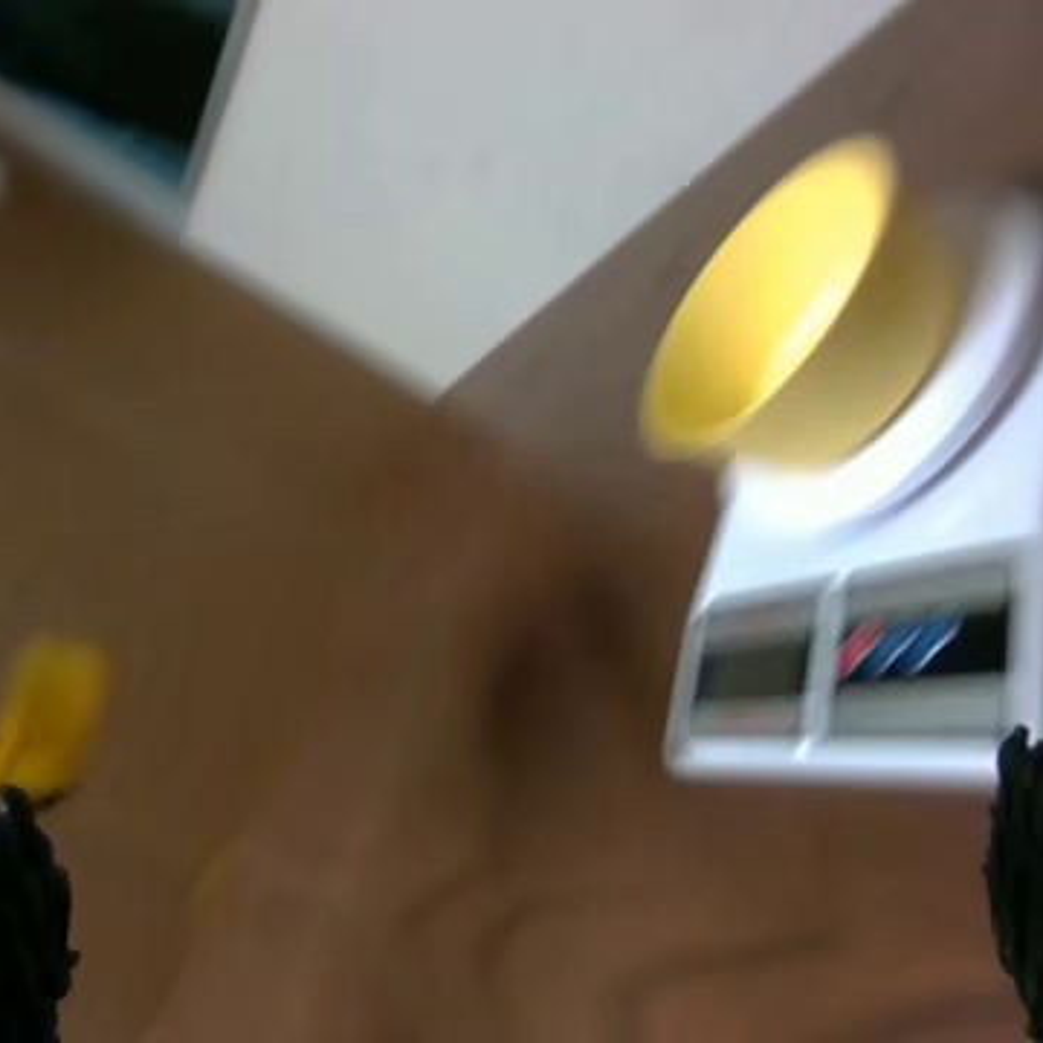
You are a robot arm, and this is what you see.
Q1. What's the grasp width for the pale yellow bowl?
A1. 4.0 inches

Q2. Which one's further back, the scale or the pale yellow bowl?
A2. the pale yellow bowl

